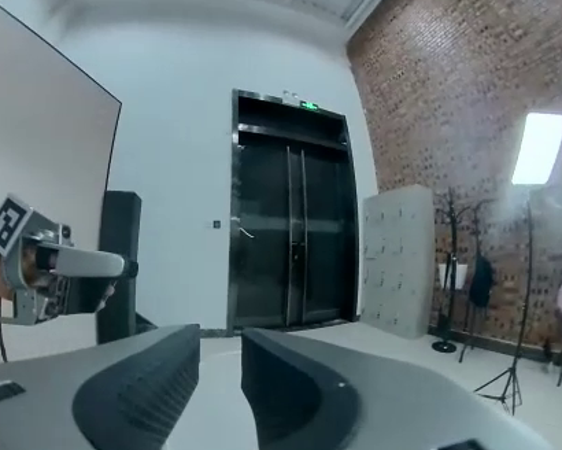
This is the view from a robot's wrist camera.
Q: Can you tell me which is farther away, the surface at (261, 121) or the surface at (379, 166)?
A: The surface at (379, 166).
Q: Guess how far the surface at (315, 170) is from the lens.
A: 320 cm.
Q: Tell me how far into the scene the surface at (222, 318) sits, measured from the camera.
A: 223 cm.
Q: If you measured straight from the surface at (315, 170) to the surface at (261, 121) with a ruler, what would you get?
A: 110 cm.
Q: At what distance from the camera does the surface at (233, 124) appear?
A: 251 cm.
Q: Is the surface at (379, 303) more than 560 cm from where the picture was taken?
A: No.
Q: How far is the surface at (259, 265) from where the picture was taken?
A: 265 cm.
